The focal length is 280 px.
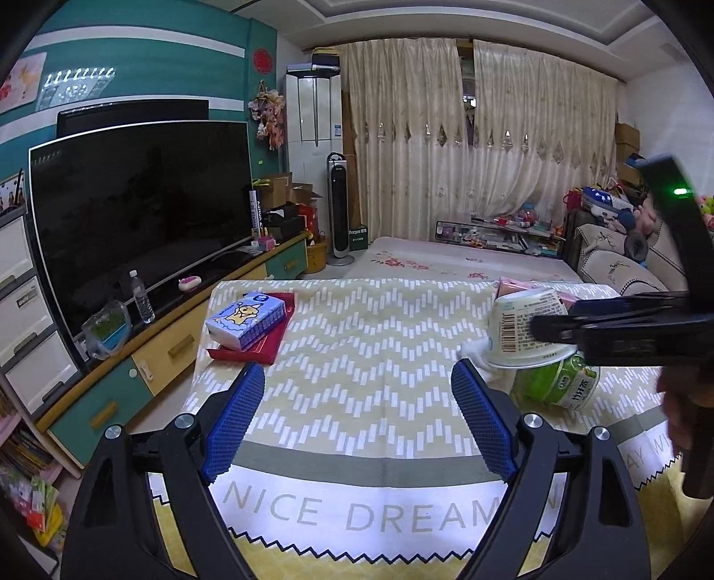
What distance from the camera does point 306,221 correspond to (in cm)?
217.0

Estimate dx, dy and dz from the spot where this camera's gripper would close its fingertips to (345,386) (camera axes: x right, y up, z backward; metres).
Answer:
(-0.007, -0.042, -0.091)

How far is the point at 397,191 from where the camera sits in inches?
104.27

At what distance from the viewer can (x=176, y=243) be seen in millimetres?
1260

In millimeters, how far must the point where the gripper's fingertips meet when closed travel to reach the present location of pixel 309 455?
87

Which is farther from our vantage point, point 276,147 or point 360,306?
point 276,147

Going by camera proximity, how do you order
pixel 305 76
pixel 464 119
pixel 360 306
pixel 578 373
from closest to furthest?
pixel 578 373 → pixel 360 306 → pixel 305 76 → pixel 464 119

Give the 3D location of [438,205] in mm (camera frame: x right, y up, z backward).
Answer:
(868, 915, -2625)

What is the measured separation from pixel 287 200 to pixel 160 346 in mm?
1438

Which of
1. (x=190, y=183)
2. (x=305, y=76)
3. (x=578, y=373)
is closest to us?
(x=578, y=373)

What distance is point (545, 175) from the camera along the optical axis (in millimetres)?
2066

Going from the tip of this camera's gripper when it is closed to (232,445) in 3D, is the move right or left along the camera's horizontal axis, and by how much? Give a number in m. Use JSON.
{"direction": "left", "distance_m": 0.040}

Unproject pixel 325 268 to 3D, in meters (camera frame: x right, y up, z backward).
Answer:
(-0.239, 0.220, -2.300)

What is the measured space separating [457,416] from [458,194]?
2.783 m

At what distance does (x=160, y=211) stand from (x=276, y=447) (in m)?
1.450

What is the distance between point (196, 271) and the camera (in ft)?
4.435

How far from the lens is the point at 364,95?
2251mm

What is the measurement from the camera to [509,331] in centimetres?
19.0

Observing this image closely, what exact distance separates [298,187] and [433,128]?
147.7cm

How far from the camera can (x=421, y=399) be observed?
0.674 ft

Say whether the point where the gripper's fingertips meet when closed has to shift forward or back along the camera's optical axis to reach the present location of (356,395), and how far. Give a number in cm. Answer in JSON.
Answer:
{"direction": "forward", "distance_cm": 8.2}

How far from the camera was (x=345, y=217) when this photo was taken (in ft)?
7.627

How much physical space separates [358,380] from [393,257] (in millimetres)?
1845

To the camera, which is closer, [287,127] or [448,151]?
[287,127]

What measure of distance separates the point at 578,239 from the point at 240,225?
8.704 ft

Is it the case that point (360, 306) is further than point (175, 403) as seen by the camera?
No

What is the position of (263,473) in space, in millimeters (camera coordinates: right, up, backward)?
(-61, -119, -148)
